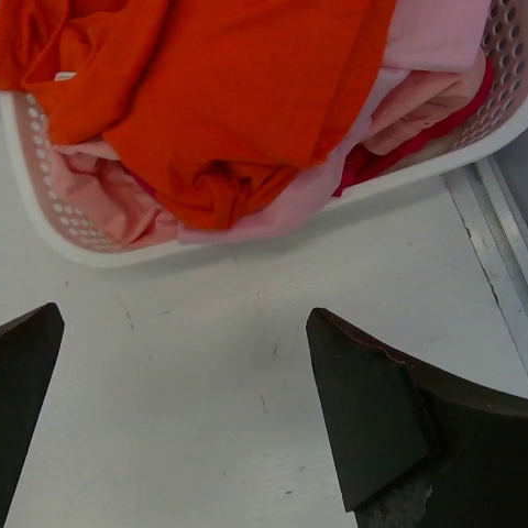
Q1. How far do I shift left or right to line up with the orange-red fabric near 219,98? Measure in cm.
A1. right by 1.5 cm

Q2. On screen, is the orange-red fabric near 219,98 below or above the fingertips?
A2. above

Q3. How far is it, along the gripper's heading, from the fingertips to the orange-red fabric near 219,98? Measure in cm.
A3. about 12.8 cm

